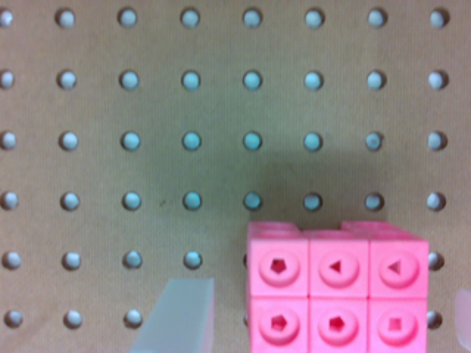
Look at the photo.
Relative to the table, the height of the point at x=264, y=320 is 38mm.
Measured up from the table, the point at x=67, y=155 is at 0mm.
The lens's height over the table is 187mm.
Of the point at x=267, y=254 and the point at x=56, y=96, the point at x=56, y=96 is lower.
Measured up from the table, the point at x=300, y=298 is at 40mm.
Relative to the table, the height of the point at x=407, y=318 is 38mm.
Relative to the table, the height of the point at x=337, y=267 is 37mm.
